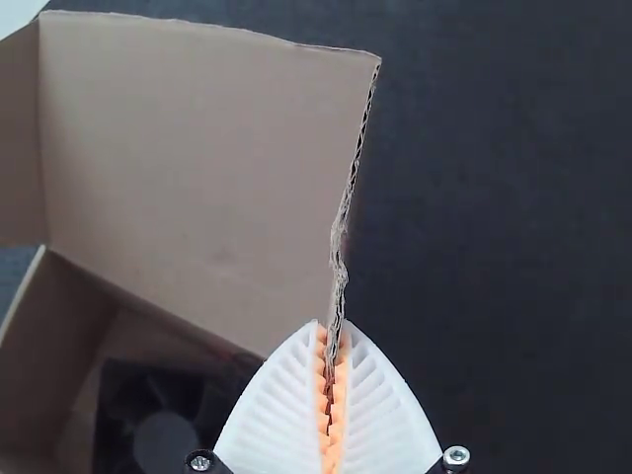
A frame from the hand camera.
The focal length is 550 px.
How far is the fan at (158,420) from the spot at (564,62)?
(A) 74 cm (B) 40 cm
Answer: B
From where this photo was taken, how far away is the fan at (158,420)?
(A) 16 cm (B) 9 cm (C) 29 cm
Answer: C
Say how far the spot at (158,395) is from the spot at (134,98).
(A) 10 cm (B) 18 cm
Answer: B
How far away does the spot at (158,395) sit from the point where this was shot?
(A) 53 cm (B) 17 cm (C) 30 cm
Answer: C
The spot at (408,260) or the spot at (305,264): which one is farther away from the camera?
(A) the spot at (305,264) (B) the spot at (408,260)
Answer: B
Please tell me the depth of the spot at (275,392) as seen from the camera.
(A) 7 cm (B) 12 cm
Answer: B
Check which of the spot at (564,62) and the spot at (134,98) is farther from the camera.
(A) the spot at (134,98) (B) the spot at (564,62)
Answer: B
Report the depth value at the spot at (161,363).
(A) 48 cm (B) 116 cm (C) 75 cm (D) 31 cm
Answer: D
